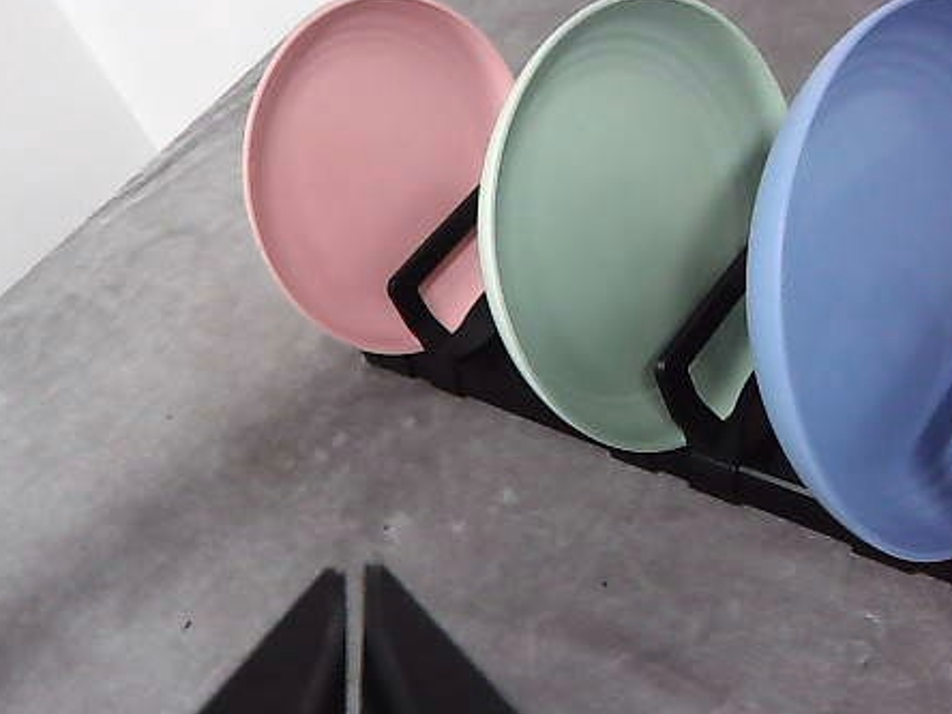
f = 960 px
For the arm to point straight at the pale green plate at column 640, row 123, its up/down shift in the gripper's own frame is 1.8 centimeters up.
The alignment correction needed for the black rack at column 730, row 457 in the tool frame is 16.6 centimeters right and 11.9 centimeters down.
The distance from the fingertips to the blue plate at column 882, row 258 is 32.9 centimeters.
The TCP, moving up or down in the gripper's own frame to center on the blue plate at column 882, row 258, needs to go 2.3 centimeters down.
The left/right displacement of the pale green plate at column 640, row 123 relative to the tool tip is 12.9 centimeters right.
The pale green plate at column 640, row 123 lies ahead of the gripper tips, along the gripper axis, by 33.6 centimeters.
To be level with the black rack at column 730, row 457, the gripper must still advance 27.8 centimeters.
